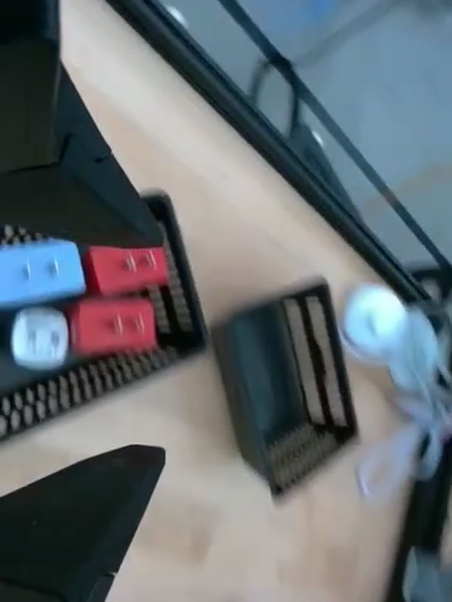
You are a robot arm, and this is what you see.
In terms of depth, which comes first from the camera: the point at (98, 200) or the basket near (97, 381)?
the point at (98, 200)

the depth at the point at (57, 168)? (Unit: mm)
60 millimetres

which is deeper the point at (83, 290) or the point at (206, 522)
the point at (206, 522)

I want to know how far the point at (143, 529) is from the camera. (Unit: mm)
298 millimetres

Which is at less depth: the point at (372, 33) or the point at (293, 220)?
the point at (293, 220)

